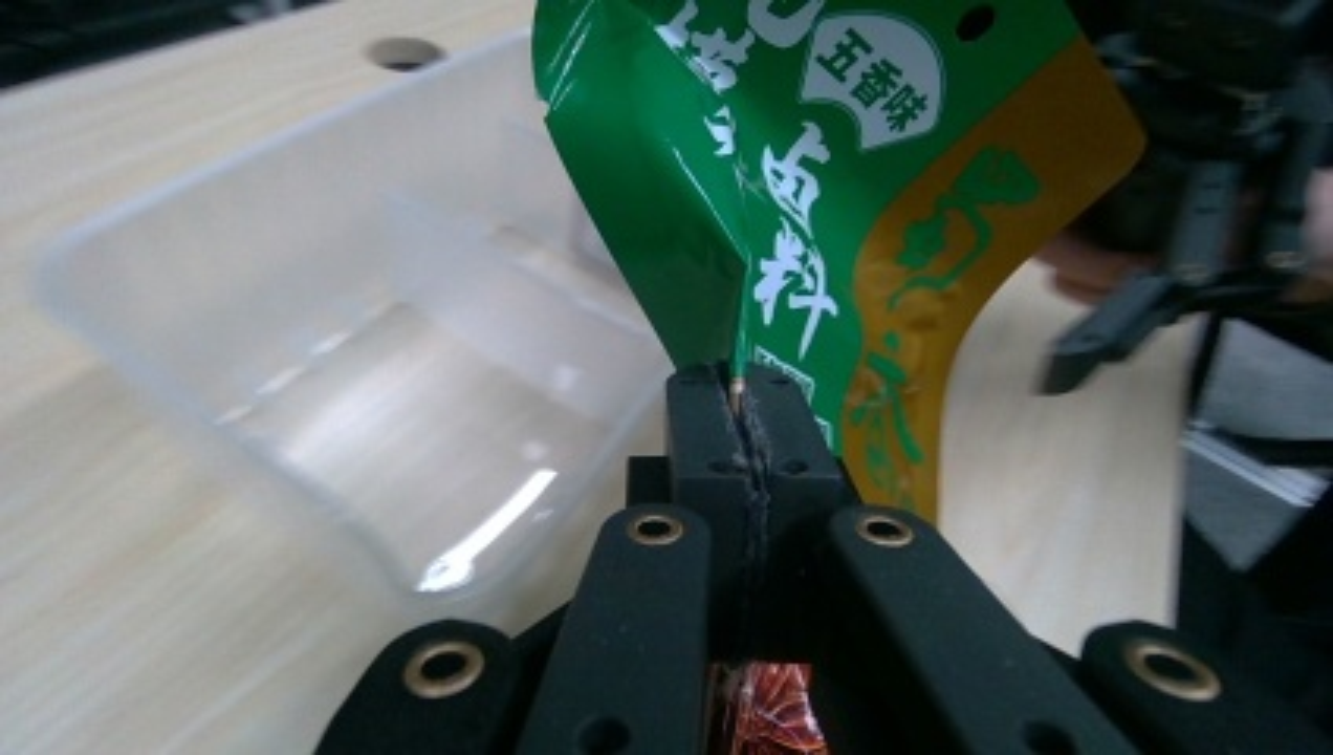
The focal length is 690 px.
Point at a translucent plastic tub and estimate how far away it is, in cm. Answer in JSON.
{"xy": [359, 297], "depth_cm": 29.5}
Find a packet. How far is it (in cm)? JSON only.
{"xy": [831, 152], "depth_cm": 14.5}
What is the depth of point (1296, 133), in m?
0.236
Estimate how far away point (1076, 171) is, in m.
0.144
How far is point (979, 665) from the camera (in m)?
0.053
